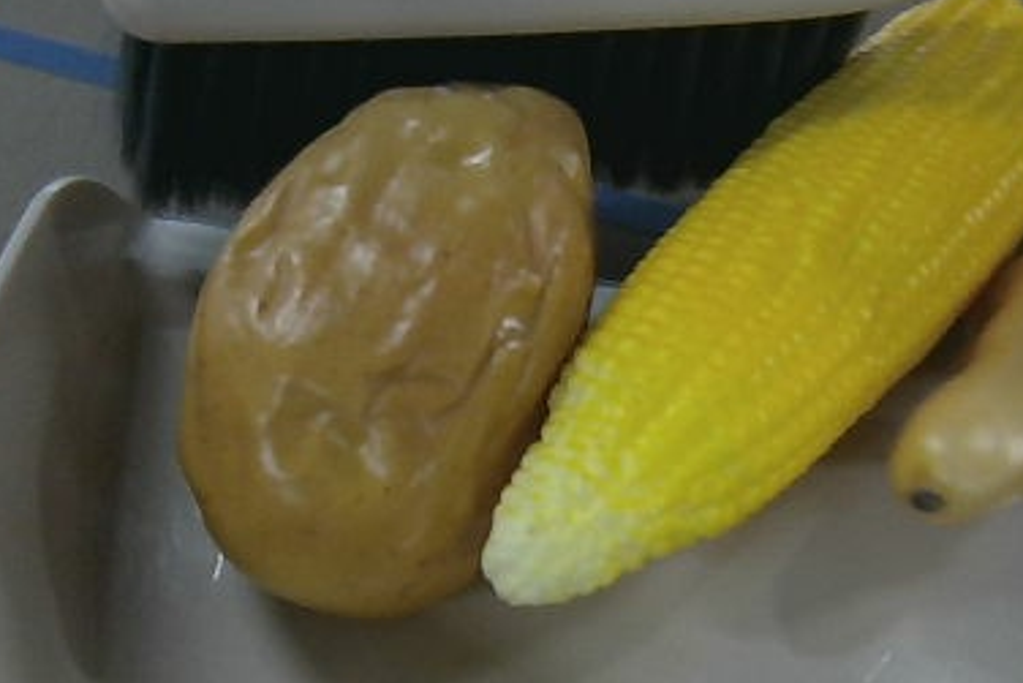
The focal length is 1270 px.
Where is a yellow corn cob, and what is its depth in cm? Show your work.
Location: (858, 227)
Opposite edges: (686, 217), (874, 399)
Size in pixels = √((874 - 686)² + (399 - 217)²) = 262 px
Physical size ≈ 4.4 cm
Depth = focal length × physical size / size in pixels = 1270 × 4.4 / 262 = 21.3 cm
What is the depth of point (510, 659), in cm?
21.4
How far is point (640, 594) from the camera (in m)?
0.224
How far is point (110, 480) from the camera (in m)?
0.223
